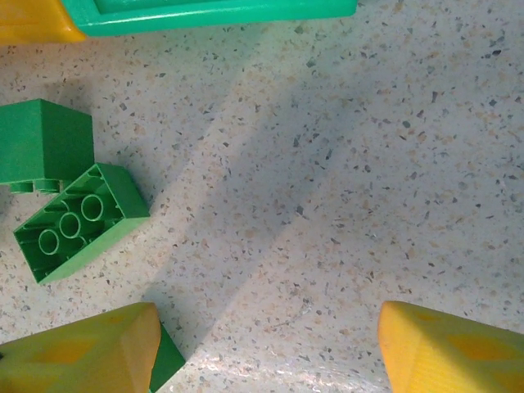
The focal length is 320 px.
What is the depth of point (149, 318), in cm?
8.6
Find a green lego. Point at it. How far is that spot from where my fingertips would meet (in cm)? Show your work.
Where the fingertips would meet: pixel (267, 318), depth ≈ 9.3 cm
Green lego: pixel (101, 206), depth ≈ 16.0 cm
Forward = object depth − fingertip depth = 16.0 − 9.3 = 6.7 cm
Right of the fingertips ≈ -8.3 cm
Down from the fingertips ≈ -3.1 cm
Distance = √(forward² + right² + down²) = √(6.7² + (-8.3)² + (-3.1)²) = 11.1 cm
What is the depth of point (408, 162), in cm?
13.6
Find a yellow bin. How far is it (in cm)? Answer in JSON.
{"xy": [28, 20], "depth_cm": 14.4}
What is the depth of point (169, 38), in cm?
16.7
